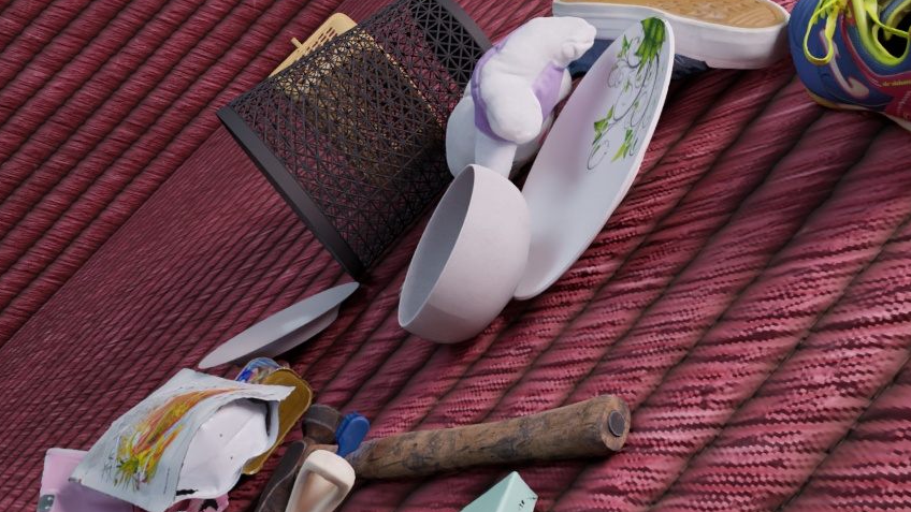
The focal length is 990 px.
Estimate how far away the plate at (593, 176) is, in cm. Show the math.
Edge pixels: (661, 19), (518, 300)
Physical size ≈ 23.4 cm
Size in pixels = √((661 − 518)² + (300 − 19)²) = 315 px
Distance = focal length × physical size ÷ size in pixels = 990 × 23.4 ÷ 315 = 73.5 cm
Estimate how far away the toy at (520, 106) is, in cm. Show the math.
Edge pixels: (536, 18), (455, 175)
Physical size ≈ 15.2 cm
Size in pixels = √((536 − 455)² + (175 − 18)²) = 177 px
Distance = focal length × physical size ÷ size in pixels = 990 × 15.2 ÷ 177 = 85.0 cm
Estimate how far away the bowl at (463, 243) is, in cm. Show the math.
Edge pixels: (510, 180), (430, 340)
Physical size ≈ 13.3 cm
Size in pixels = √((510 − 430)² + (340 − 180)²) = 179 px
Distance = focal length × physical size ÷ size in pixels = 990 × 13.3 ÷ 179 = 73.6 cm
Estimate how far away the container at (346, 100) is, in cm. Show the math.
Edge pixels: (317, 53), (419, 157)
Physical size ≈ 17.4 cm
Size in pixels = √((419 − 317)² + (157 − 53)²) = 146 px
Distance = focal length × physical size ÷ size in pixels = 990 × 17.4 ÷ 146 = 118.0 cm
